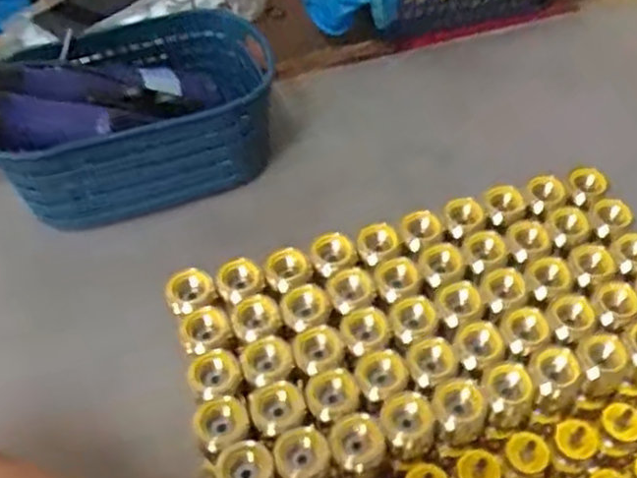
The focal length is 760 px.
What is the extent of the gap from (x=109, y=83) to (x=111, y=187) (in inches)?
3.23

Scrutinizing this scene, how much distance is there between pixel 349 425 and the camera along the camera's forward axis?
0.43 m

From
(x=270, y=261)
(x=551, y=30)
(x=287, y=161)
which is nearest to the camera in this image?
(x=270, y=261)

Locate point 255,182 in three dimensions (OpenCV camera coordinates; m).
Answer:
(-0.051, -0.046, 0.626)

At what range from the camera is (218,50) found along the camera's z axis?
67.3 centimetres

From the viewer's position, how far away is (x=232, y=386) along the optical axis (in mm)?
458

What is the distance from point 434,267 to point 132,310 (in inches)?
8.49

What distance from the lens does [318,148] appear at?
2.144 ft

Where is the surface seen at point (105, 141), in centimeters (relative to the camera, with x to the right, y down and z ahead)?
(-15.5, -7.1, 56.5)

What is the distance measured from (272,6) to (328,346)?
1.467ft

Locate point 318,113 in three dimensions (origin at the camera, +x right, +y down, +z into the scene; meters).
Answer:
(0.000, -0.113, 0.690)

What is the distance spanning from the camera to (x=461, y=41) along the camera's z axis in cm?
75.0

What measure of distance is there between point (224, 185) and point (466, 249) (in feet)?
0.70

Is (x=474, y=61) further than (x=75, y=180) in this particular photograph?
Yes

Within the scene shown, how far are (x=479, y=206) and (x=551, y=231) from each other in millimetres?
52

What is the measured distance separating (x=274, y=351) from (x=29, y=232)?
26.4 cm

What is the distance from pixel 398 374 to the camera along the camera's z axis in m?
0.45

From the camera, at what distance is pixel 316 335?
1.544 feet

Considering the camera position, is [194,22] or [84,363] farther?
[194,22]

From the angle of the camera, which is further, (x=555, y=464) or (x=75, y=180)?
(x=75, y=180)

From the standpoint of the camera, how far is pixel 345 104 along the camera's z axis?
2.264 feet

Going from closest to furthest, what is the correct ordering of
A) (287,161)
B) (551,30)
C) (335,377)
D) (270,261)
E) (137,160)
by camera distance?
(335,377), (270,261), (137,160), (287,161), (551,30)

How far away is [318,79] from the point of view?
2.375 feet
